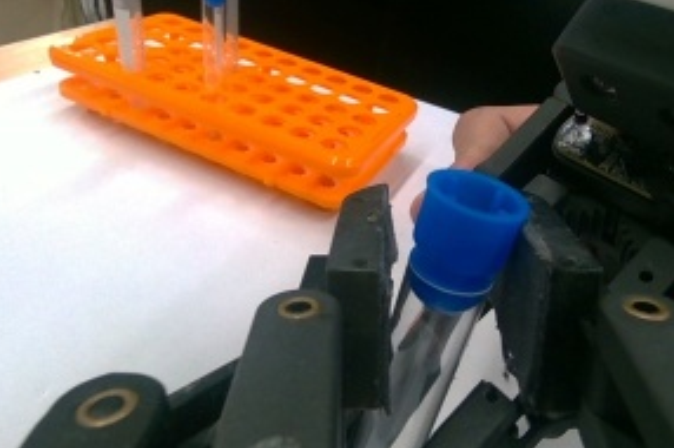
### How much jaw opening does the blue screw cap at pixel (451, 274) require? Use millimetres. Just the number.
16

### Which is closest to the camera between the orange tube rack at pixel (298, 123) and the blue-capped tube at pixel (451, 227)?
blue-capped tube

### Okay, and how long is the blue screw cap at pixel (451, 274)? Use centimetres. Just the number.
2.5

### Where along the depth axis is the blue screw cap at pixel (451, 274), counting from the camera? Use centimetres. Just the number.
8.7

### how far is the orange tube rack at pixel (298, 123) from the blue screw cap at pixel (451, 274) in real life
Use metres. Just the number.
0.261

